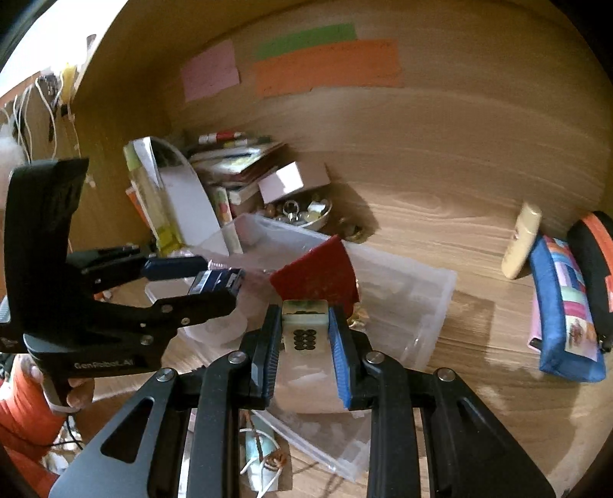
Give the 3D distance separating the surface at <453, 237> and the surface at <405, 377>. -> about 29.0 cm
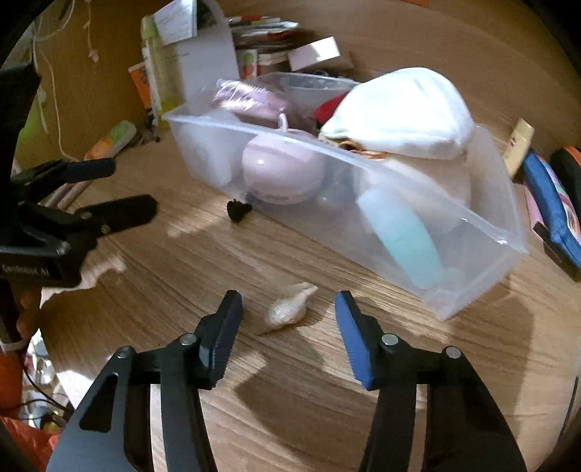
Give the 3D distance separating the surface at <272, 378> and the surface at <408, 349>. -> about 7.0 cm
